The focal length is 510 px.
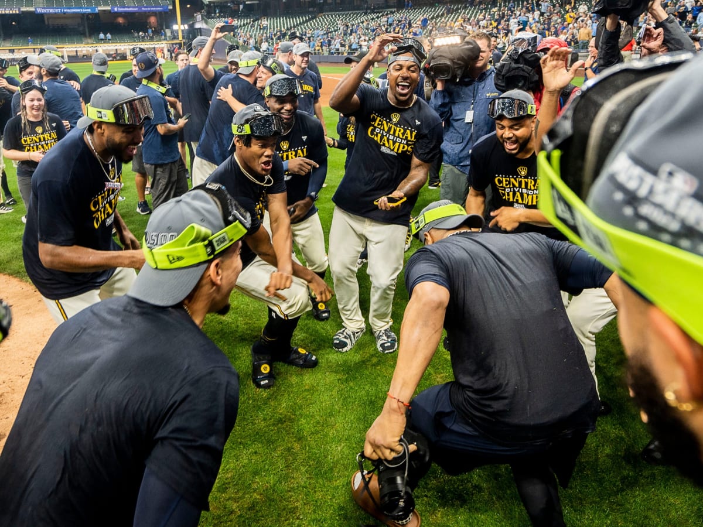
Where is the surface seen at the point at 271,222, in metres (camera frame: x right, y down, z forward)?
(-0.77, -0.39, 4.88)

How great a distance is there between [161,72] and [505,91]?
6.04 meters

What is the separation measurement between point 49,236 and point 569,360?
3489mm

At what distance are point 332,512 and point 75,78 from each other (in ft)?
38.6

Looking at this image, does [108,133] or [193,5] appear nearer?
[108,133]

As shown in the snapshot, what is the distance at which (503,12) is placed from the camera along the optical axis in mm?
33594

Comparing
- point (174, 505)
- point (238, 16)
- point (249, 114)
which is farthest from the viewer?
point (238, 16)

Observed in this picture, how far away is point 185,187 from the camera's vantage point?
8000 mm

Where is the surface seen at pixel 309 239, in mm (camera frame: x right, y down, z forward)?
(-489, -273, 5852)

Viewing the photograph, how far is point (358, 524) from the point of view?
3340 mm

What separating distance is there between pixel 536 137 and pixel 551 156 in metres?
3.54

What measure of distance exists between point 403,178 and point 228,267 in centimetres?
333

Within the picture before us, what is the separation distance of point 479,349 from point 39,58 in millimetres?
9643

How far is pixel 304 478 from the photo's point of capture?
369cm

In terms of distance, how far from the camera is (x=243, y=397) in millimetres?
4527

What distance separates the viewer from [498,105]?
4207 mm

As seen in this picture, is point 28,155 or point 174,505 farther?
point 28,155

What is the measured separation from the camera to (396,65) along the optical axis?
4.97 meters

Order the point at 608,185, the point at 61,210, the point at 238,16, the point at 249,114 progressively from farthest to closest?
1. the point at 238,16
2. the point at 249,114
3. the point at 61,210
4. the point at 608,185

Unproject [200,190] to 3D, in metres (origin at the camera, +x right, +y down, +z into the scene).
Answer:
(-0.80, -0.39, 2.69)

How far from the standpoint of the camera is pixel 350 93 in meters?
4.89

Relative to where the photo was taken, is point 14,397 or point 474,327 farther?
point 14,397

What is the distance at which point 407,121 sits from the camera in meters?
5.16
